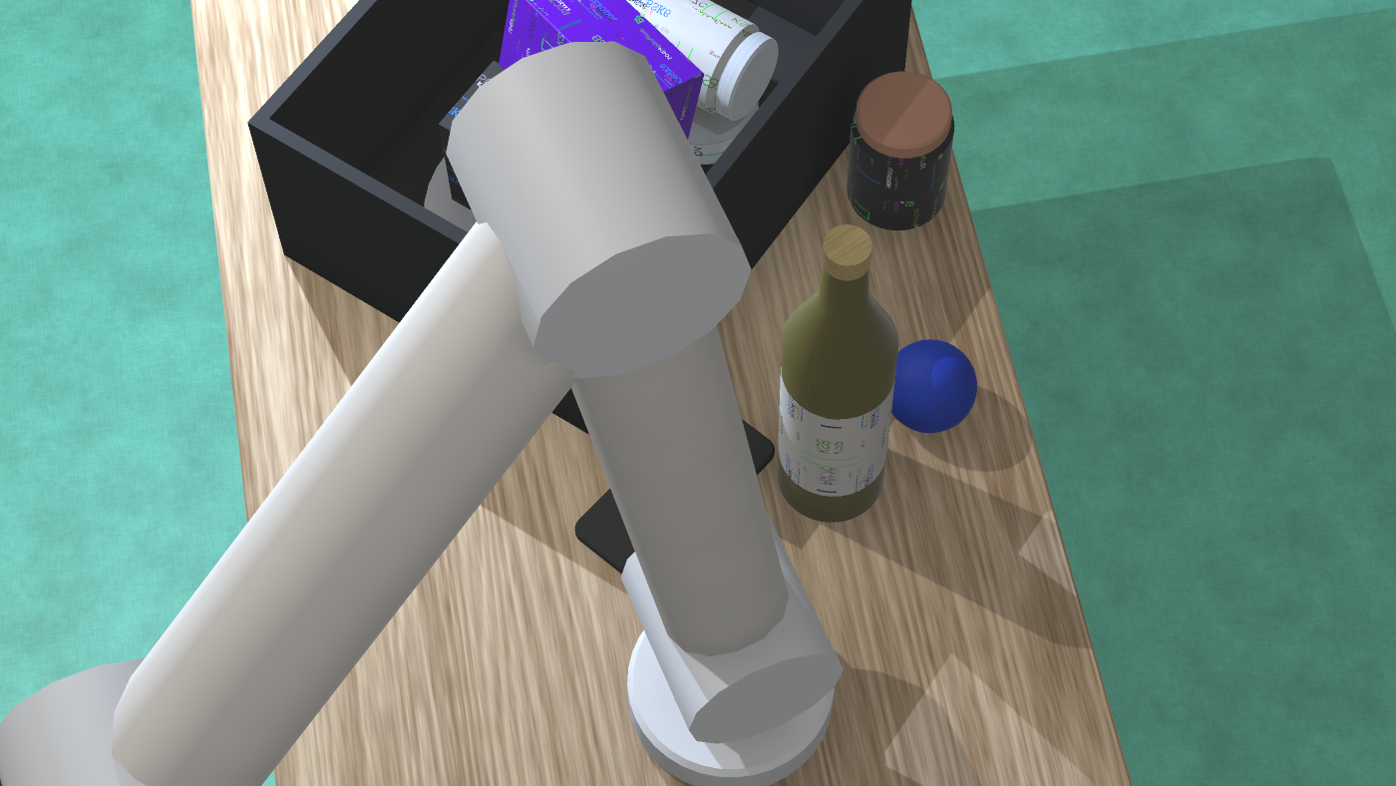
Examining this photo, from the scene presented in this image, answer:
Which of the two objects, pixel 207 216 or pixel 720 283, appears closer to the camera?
pixel 720 283

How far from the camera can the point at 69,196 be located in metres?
2.84

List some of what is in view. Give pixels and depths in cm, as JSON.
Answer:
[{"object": "jar", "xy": [899, 151], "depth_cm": 185.1}]

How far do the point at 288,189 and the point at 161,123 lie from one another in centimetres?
110.9

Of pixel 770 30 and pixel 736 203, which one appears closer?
pixel 736 203

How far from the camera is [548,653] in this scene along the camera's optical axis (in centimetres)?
177.4

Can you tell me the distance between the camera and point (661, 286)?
1155mm

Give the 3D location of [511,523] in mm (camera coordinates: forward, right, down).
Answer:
(1824, -132, 92)

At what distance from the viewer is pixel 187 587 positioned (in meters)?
2.61

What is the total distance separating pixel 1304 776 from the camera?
2494mm

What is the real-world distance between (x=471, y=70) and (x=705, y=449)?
2.457 ft

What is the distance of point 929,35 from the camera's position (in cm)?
293.9

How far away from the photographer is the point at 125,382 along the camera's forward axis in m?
2.73

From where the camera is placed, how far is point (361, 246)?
1.84 metres

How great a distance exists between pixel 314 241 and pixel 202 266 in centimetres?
94.8

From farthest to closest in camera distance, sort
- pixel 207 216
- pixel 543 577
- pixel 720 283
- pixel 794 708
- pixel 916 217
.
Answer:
pixel 207 216 > pixel 916 217 > pixel 543 577 > pixel 794 708 > pixel 720 283

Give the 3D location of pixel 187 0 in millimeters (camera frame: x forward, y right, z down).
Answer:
(2974, -587, -452)

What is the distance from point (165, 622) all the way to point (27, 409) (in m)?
0.30
